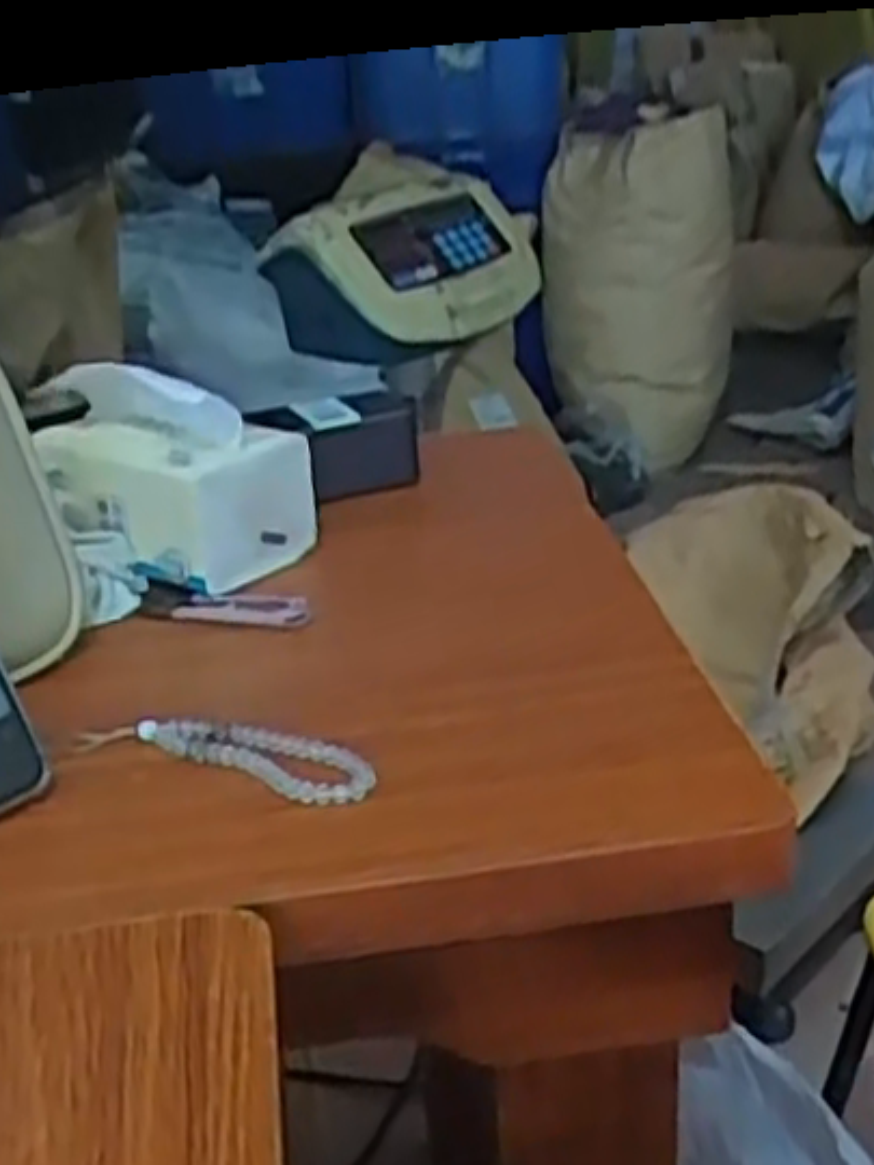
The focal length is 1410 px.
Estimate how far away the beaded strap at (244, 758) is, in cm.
58.8
